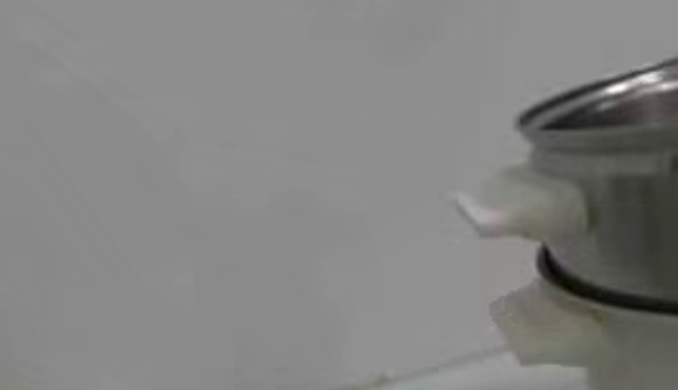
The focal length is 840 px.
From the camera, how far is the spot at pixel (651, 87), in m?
about 0.484 m
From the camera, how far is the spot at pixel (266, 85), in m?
about 0.667 m
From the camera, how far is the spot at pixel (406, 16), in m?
about 0.666 m
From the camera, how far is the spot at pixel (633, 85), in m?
about 0.483 m
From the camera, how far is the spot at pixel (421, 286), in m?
about 0.699 m
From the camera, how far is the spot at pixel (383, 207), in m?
about 0.687 m
